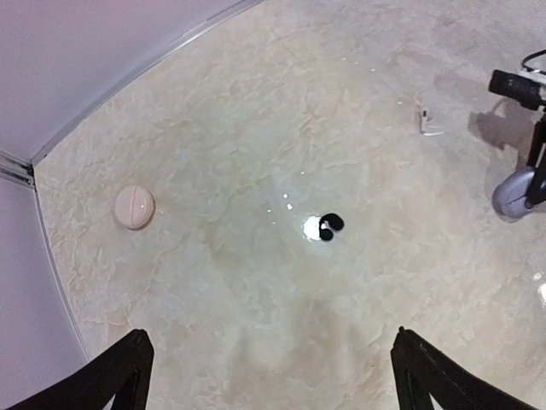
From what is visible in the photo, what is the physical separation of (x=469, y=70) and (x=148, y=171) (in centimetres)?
43.1

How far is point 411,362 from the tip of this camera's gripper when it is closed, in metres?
0.048

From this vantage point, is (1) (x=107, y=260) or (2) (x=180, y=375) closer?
(2) (x=180, y=375)

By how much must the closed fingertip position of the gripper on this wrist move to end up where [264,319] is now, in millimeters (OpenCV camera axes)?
(-7, 63, 176)

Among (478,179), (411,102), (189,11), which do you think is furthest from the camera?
(189,11)

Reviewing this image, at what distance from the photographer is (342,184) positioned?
28.7 cm

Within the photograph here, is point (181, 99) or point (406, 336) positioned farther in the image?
point (181, 99)

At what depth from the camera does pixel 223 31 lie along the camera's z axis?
0.361m

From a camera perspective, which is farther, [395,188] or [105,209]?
[105,209]

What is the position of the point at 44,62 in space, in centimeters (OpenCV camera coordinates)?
(-30.6, -18.7, 28.0)

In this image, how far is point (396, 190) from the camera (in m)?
0.277

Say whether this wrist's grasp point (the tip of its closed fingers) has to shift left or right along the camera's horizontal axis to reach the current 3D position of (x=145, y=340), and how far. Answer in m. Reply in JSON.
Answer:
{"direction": "left", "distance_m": 0.045}

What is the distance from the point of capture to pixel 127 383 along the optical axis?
0.077 metres

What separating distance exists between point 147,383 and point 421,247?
0.263m

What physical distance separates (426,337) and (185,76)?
1.371 feet

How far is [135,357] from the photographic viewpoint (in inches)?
3.14

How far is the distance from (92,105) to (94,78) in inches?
1.69

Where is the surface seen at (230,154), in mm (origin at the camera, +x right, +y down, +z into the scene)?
(-44, -51, 313)

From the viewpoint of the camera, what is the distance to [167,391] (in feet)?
0.864

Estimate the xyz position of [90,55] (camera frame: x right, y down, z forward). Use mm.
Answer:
(-256, -206, 322)

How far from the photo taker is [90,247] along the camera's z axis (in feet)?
1.036

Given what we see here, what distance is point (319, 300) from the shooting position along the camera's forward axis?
10.45 inches

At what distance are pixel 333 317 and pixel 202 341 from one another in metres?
0.136

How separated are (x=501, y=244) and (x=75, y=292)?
0.512 metres

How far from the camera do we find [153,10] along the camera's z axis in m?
0.322

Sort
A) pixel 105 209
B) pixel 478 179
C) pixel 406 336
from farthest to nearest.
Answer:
pixel 105 209
pixel 478 179
pixel 406 336

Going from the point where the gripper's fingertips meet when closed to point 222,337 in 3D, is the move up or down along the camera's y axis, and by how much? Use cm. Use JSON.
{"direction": "down", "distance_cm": 8.5}
